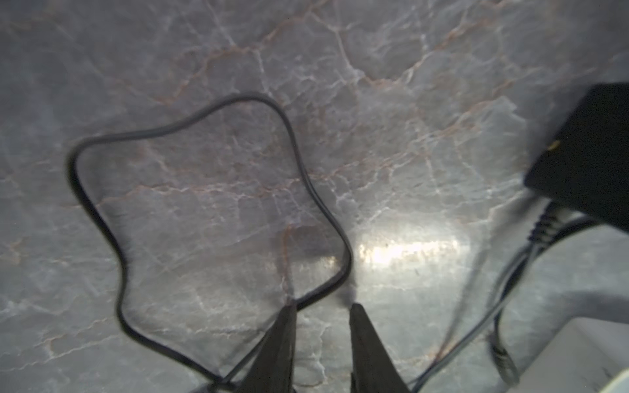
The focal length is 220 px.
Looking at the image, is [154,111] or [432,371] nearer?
[154,111]

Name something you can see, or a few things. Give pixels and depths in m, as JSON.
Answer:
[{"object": "table", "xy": [408, 102], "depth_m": 0.069}]

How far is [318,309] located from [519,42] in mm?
113

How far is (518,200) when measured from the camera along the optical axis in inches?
3.21

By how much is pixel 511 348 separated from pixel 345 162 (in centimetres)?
12.7

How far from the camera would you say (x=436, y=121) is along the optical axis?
0.071 meters

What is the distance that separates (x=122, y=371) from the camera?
0.382 feet

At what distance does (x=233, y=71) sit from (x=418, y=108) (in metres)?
0.057

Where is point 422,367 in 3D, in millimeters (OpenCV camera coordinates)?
(55, 86, 117)

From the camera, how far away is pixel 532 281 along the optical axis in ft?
0.315

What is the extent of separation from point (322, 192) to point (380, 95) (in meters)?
0.035

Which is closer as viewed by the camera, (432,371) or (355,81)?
(355,81)

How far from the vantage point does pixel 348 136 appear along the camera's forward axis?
73 millimetres

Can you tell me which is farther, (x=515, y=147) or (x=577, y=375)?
(x=577, y=375)

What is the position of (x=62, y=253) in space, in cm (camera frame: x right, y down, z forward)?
(-10.3, 2.3, 8.9)

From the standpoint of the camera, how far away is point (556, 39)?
0.063 meters

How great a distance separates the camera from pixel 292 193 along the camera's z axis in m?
0.080

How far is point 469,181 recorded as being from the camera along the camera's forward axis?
0.079m
